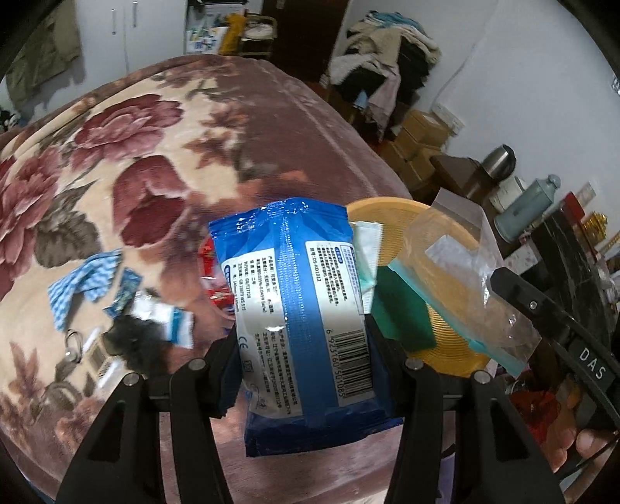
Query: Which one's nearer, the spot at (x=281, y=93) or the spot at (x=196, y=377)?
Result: spot at (x=196, y=377)
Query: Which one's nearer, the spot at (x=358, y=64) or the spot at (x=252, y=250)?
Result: spot at (x=252, y=250)
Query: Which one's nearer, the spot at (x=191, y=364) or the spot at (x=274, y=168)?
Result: spot at (x=191, y=364)
